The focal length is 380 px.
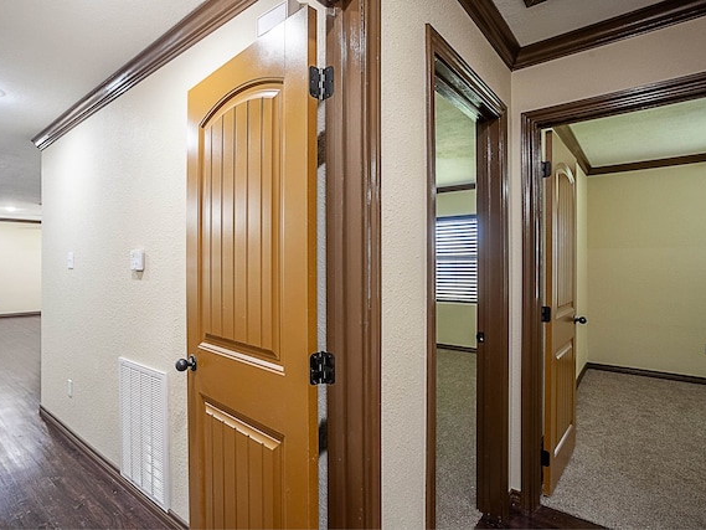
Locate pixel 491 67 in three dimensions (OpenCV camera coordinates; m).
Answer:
(0.65, -0.92, 1.79)

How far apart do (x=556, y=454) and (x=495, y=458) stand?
54 cm

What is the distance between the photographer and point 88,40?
1770 millimetres

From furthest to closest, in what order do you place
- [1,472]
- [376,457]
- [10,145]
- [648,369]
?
1. [648,369]
2. [10,145]
3. [1,472]
4. [376,457]

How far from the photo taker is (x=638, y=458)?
103 inches

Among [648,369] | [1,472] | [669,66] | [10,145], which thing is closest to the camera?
[669,66]

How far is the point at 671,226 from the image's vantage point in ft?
14.1

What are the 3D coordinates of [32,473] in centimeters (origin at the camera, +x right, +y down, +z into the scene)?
(-196, 128, 226)

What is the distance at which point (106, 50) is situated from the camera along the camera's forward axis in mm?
1865

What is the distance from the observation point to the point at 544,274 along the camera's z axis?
2.06m

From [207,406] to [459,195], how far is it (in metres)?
5.16

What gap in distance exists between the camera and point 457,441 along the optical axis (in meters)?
2.83

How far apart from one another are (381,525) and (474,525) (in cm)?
110

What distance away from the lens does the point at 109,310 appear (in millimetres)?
2231

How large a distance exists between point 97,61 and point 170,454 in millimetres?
2055

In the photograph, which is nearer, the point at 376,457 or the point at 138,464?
the point at 376,457

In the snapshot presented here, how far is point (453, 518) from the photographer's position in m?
1.92

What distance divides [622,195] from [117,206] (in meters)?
5.19

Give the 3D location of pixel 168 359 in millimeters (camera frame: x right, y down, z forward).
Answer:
(-895, 456, 1800)

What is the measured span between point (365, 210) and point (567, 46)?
1.62m

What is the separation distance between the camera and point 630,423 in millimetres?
3175

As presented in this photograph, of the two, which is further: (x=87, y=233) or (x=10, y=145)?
(x=10, y=145)

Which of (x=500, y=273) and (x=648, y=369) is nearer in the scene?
(x=500, y=273)
